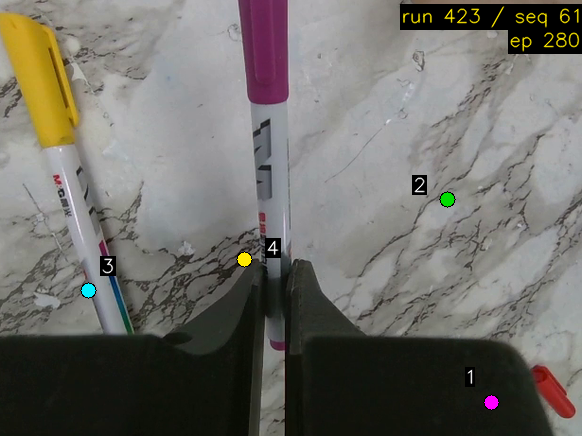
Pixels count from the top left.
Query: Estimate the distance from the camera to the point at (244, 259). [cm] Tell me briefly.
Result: Around 16.0 centimeters.
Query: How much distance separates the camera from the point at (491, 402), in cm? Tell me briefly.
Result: 3.1 centimeters or so.
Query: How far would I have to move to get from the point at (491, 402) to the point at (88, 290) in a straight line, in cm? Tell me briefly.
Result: Somewhere around 15.1 centimeters.
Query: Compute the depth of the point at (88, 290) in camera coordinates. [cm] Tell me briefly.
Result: Maybe 14.6 centimeters.
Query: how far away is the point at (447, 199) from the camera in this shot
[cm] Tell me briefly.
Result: That's 18.1 centimeters.
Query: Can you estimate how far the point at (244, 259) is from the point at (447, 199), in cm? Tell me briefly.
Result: 10.3 centimeters
